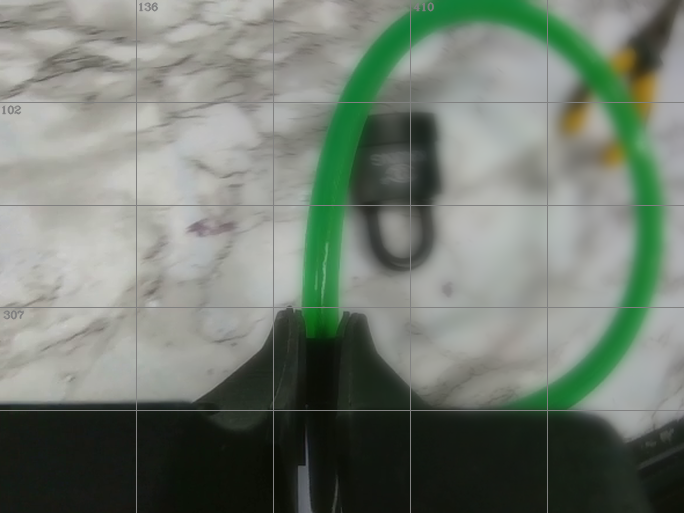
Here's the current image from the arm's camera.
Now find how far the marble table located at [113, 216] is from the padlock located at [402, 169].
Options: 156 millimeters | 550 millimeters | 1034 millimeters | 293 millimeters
156 millimeters
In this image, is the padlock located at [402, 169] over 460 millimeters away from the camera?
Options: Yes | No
No
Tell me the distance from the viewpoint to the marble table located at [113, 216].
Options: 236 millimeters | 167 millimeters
236 millimeters
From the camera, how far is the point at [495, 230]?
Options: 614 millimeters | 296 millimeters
296 millimeters
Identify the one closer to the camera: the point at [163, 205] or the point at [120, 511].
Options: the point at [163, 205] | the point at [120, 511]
the point at [120, 511]
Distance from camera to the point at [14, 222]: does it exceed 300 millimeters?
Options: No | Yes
No
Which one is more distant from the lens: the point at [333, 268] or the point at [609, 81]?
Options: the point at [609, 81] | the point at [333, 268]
the point at [609, 81]
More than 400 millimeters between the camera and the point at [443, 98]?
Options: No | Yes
No
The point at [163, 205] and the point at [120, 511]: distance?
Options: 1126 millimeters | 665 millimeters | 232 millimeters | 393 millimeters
232 millimeters
